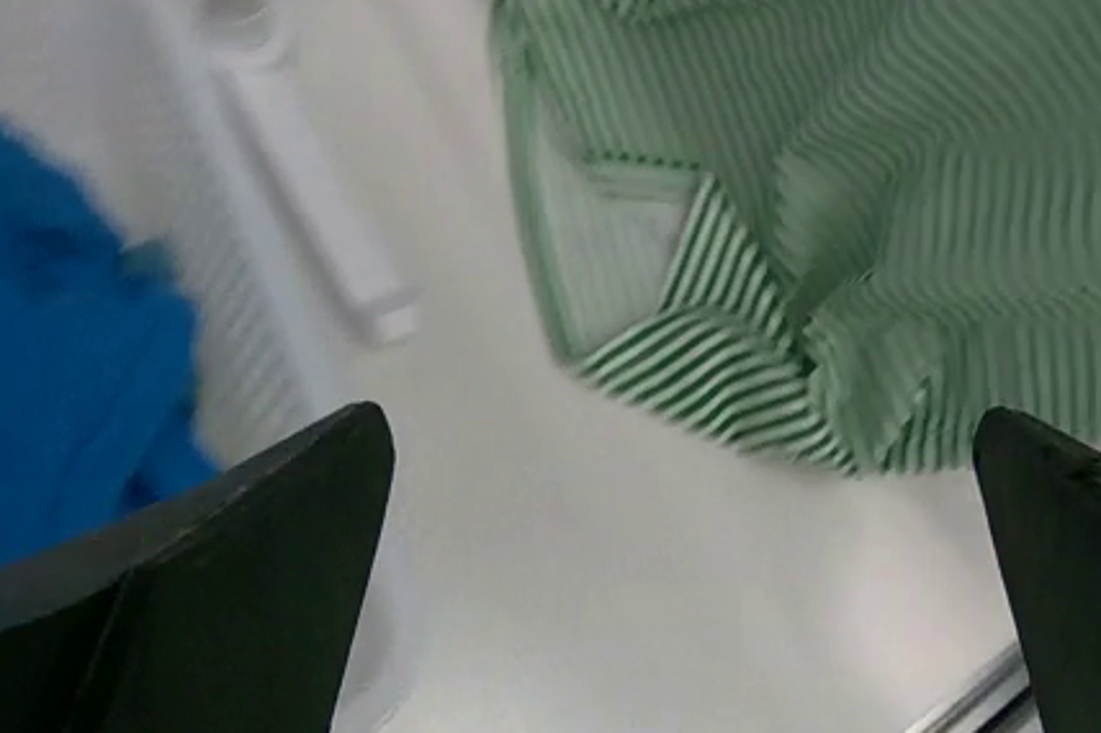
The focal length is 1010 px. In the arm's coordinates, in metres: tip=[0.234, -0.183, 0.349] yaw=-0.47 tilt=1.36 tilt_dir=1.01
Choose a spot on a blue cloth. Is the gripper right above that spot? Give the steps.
Blue cloth: at (34, 348)
Going straight down, the gripper lands at: (397, 682)
Offset right in the picture ~ -0.144 m
Offset up in the picture ~ 0.085 m
Picture right, in the arm's axes = (cos(yaw), sin(yaw)) = (cos(-0.47), sin(-0.47)) = (0.892, -0.453)
Picture up, in the arm's axes = (-sin(yaw), cos(yaw)) = (0.453, 0.892)
Move = offset right * picture right + offset up * picture up = -0.144 * (0.892, -0.453) + 0.085 * (0.453, 0.892) = (-0.090, 0.141) m
Target = tip + move = (0.234, -0.183) + (-0.090, 0.141) = (0.144, -0.042) m
Length of the move = sqrt((-0.090)**2 + 0.141**2) = 0.167 m
Lined up (within 0.02 m)? 0.167 >= 0.02, so no
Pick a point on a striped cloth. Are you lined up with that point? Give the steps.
Striped cloth: at (976, 142)
Going straight down, the gripper lands at: (397, 682)
Offset right in the picture ~ 0.193 m
Offset up in the picture ~ 0.214 m
Picture right, in the arm's axes = (cos(yaw), sin(yaw)) = (cos(-0.47), sin(-0.47)) = (0.892, -0.453)
Picture up, in the arm's axes = (-sin(yaw), cos(yaw)) = (0.453, 0.892)
Move = offset right * picture right + offset up * picture up = 0.193 * (0.892, -0.453) + 0.214 * (0.453, 0.892) = (0.269, 0.103) m
Target = tip + move = (0.234, -0.183) + (0.269, 0.103) = (0.503, -0.080) m
Length of the move = sqrt(0.269**2 + 0.103**2) = 0.288 m
Lined up (within 0.02 m)? 0.288 >= 0.02, so no
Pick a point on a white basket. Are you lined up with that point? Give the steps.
White basket: at (63, 37)
Going straight down, the gripper lands at: (397, 682)
Offset right in the picture ~ -0.185 m
Offset up in the picture ~ 0.245 m
Picture right, in the arm's axes = (cos(yaw), sin(yaw)) = (cos(-0.47), sin(-0.47)) = (0.892, -0.453)
Picture up, in the arm's axes = (-sin(yaw), cos(yaw)) = (0.453, 0.892)
Move = offset right * picture right + offset up * picture up = -0.185 * (0.892, -0.453) + 0.245 * (0.453, 0.892) = (-0.054, 0.302) m
Target = tip + move = (0.234, -0.183) + (-0.054, 0.302) = (0.180, 0.119) m
Length of the move = sqrt((-0.054)**2 + 0.302**2) = 0.307 m
Lined up (within 0.02 m)? 0.307 >= 0.02, so no
